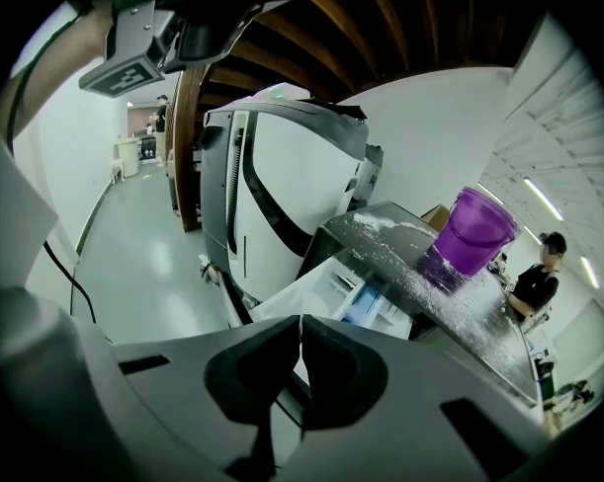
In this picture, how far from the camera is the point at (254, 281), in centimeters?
I'd say 65.9 centimeters.
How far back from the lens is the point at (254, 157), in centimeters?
Its depth is about 41.9 centimeters.
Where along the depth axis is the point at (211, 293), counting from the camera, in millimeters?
Close to 990 millimeters.
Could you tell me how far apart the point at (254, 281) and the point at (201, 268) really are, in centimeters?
Somewhere around 75.3 centimeters.
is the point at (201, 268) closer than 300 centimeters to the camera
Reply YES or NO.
YES
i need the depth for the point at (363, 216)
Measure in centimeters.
Estimated at 31.1 centimeters.
